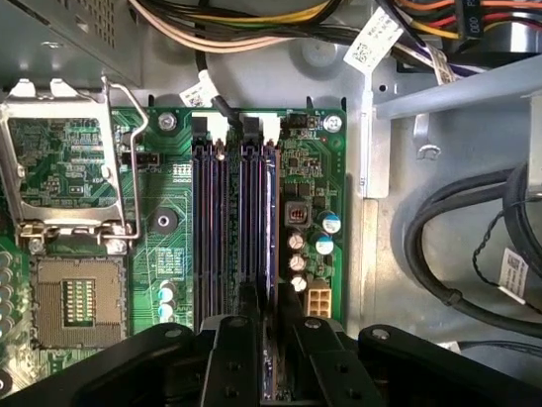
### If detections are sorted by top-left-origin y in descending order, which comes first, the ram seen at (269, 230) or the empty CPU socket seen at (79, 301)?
The empty CPU socket

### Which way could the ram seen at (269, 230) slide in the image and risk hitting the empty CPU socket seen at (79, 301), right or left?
Left

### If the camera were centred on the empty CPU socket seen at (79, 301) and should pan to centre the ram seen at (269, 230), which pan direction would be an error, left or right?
Left

